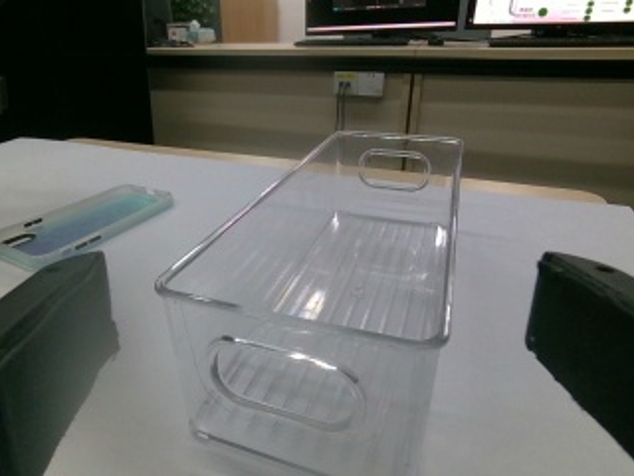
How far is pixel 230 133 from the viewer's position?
169.5 centimetres

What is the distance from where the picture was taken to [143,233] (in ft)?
1.146

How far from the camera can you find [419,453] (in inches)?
5.80

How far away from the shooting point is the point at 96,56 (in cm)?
123.5

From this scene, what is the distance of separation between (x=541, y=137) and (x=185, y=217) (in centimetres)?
137.6

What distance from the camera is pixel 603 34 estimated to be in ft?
4.869

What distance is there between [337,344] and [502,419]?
0.351 ft

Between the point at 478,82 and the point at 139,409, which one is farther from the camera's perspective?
the point at 478,82

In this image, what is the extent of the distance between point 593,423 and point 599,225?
0.751 feet

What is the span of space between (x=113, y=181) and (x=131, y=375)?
1.038 ft

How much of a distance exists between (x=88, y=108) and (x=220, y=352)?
1342mm

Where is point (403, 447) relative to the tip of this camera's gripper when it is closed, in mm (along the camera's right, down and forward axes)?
(30, 63, 32)

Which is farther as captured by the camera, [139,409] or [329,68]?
[329,68]

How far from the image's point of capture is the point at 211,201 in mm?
411

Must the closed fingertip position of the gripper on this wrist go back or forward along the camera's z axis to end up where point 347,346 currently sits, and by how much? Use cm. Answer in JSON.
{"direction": "forward", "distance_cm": 2.0}

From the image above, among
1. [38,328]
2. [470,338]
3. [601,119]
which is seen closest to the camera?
[38,328]

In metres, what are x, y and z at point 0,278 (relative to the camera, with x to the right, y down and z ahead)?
(-0.223, 0.029, 0.284)

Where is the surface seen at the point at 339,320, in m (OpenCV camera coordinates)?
(0.013, 0.048, 0.255)

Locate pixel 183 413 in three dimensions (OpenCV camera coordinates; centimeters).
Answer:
(-6.0, 7.9, 18.9)

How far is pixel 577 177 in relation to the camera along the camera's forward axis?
1.465 m

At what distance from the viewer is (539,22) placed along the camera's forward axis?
5.006ft

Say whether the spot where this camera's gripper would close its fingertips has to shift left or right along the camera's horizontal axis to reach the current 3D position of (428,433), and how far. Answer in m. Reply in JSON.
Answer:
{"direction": "right", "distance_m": 0.048}

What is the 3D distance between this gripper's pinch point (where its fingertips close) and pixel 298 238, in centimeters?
18.0

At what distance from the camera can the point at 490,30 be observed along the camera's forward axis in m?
1.605

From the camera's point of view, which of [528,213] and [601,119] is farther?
[601,119]

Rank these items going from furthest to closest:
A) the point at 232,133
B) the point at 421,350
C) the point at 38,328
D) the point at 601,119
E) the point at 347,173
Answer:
1. the point at 232,133
2. the point at 601,119
3. the point at 347,173
4. the point at 421,350
5. the point at 38,328

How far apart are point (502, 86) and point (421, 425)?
146.3 cm
